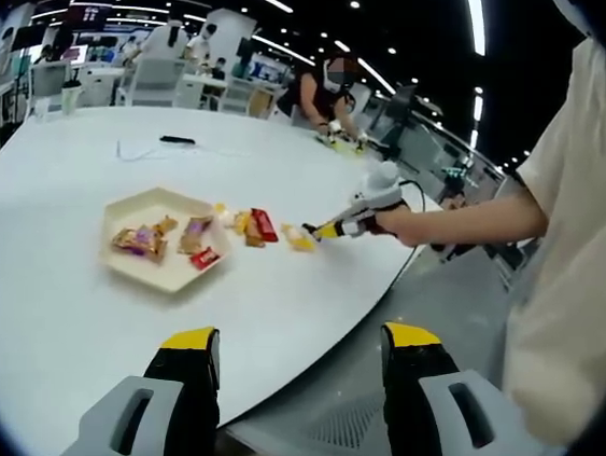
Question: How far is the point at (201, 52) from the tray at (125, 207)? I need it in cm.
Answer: 424.0 cm

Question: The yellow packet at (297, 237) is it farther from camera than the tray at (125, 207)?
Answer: yep

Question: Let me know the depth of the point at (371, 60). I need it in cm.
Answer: 415.1 cm

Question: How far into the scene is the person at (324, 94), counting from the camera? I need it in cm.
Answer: 146.8 cm

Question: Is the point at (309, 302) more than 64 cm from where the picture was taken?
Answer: nope

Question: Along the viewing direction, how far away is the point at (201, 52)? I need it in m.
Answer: 2.842 m

